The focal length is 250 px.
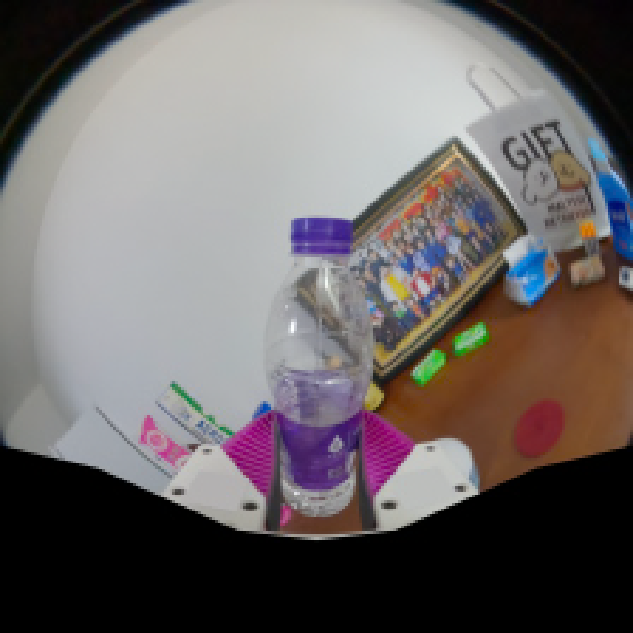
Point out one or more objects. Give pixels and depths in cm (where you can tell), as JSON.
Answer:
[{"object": "framed group photograph", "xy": [439, 255], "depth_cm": 52.1}, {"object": "word GIFT", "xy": [538, 156]}, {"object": "white printed sheet", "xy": [156, 430], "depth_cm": 35.6}, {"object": "counter", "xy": [481, 397], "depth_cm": 33.8}, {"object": "water bottle", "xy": [317, 368]}, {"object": "pale wall", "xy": [199, 199], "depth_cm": 56.3}]

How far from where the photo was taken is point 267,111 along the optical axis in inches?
19.11

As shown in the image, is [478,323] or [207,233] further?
[207,233]

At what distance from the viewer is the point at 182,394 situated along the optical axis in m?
0.435

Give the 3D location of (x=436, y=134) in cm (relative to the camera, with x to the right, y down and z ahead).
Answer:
(33.2, -50.7, 48.4)

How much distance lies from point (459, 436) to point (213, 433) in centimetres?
46.5

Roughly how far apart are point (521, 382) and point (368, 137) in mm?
644

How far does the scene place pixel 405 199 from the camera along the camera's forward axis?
1.675 feet

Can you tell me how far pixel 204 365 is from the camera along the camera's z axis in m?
0.709

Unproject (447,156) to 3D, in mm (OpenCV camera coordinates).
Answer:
(326, -398, 456)

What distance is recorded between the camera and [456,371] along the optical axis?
435 millimetres

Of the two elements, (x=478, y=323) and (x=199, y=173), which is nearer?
(x=478, y=323)

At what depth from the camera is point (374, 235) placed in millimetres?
541

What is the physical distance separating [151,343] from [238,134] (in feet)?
2.327

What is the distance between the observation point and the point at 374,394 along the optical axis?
0.529 metres

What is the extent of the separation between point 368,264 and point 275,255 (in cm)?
23.3

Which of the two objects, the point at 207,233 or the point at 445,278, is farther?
the point at 207,233

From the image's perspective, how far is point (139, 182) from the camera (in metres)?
0.532
